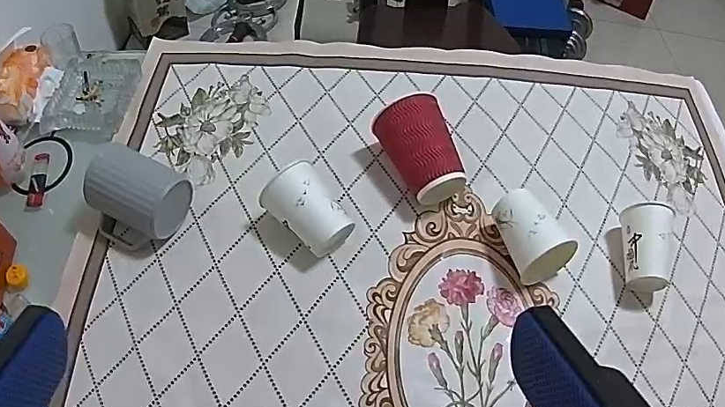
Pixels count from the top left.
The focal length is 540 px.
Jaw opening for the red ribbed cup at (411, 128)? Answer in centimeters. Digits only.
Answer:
7
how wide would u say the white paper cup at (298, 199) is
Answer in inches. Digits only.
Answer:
2
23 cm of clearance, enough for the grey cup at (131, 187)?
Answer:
yes
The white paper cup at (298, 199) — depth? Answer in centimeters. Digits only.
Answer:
56
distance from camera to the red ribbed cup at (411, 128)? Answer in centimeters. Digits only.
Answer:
60
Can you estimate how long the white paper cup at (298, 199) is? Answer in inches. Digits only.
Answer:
4
